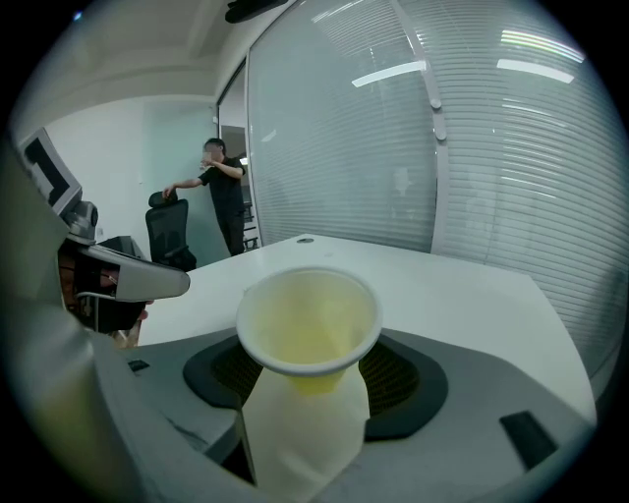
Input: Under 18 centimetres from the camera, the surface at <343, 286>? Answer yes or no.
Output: yes
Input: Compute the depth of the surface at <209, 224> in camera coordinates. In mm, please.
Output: about 1565 millimetres
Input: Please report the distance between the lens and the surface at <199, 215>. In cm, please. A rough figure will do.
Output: about 145 centimetres
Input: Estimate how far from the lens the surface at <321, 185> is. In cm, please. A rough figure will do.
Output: about 60 centimetres
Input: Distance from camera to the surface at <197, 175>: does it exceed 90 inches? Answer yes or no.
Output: no
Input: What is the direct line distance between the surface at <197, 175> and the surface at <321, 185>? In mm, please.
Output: about 1677 millimetres
